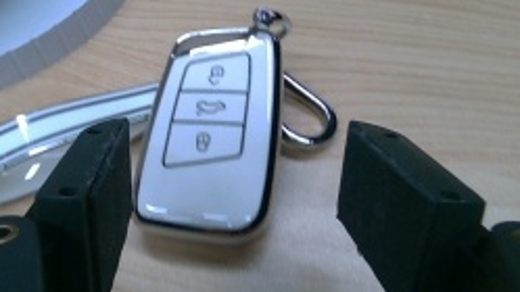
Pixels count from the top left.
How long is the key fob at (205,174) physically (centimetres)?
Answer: Approximately 6.5 cm.
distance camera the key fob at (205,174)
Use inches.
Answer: Somewhere near 5.0 in.
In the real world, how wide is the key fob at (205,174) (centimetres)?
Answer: It's about 3.7 cm across.
